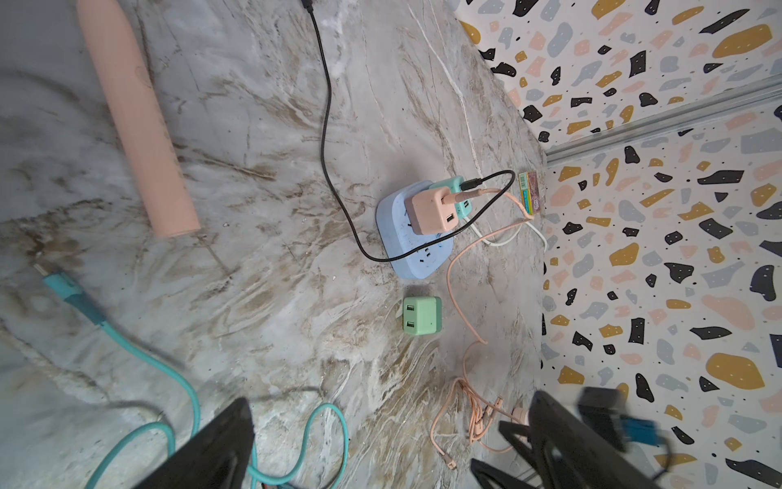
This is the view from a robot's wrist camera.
The side-to-side move that centers the gripper on the pink adapter at (x=426, y=212) is forty-one millimetres to the right.
The sideways and vertical offset from the gripper's axis to the teal adapter at (x=455, y=184) is seventy-two millimetres to the right and nineteen millimetres up.
Lining my fingers up with the blue power strip at (x=418, y=261) takes a sideways move of thirty-seven millimetres to the right.
The z-distance from the camera to the pink adapter at (x=426, y=212) is two hundred eighty millimetres.
